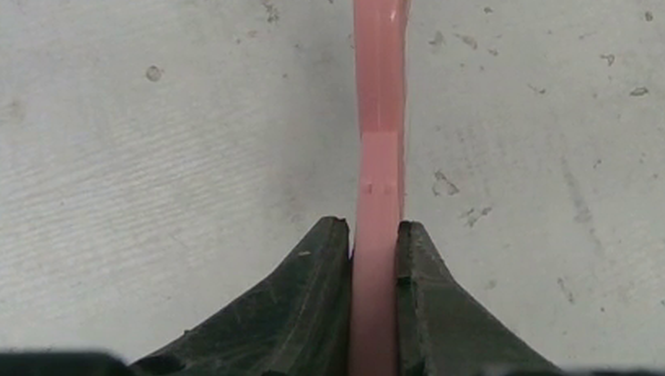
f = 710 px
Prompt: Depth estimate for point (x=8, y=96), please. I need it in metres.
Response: 0.311 metres

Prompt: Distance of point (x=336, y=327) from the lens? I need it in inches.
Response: 4.2 inches

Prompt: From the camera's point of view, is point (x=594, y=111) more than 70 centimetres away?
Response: no

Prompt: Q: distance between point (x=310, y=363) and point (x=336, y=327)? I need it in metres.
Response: 0.021 metres

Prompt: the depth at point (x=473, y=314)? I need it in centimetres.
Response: 9.2 centimetres

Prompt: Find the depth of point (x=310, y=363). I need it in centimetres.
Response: 8.7 centimetres

